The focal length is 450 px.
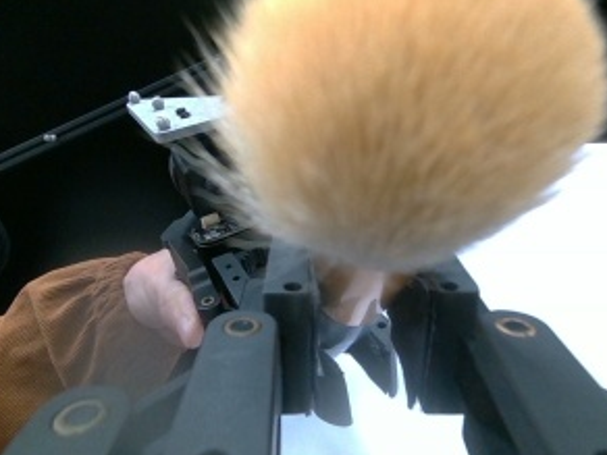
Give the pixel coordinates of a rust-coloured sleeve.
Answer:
(5,362)

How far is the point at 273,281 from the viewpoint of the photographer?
0.081 metres

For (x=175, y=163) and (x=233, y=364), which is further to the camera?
(x=175, y=163)

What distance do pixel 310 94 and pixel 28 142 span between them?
1207mm

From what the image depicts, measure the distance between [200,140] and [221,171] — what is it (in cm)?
1.7

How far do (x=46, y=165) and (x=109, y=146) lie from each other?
0.151m

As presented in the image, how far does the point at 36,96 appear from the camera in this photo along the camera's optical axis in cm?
104.5

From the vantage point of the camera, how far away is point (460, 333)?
0.076 meters

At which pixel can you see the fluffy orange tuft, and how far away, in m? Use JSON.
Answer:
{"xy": [412, 113], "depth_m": 0.056}

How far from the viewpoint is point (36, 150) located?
3.506 feet

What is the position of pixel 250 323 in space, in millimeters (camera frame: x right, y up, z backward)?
(-9, -16, -74)

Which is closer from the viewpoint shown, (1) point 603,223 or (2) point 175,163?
(2) point 175,163

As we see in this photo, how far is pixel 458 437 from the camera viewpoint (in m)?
0.237

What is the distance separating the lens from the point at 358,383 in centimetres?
31.3

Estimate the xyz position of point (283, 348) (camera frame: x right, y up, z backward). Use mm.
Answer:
(-3, -21, -79)

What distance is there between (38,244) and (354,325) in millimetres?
1231

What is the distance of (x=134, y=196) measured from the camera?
1152mm

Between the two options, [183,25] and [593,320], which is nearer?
[593,320]

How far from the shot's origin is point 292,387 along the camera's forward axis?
0.265ft
